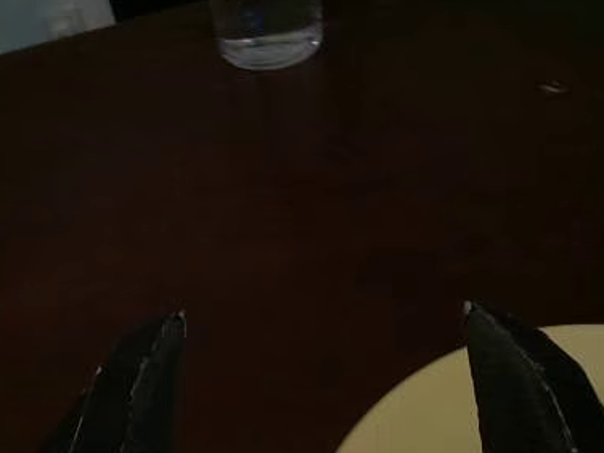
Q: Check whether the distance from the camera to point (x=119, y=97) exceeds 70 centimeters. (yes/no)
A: no
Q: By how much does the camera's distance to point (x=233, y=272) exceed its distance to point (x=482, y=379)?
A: 19.1 centimeters
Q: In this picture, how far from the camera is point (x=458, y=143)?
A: 35.0 centimeters
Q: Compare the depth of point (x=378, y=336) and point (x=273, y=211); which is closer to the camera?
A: point (x=378, y=336)
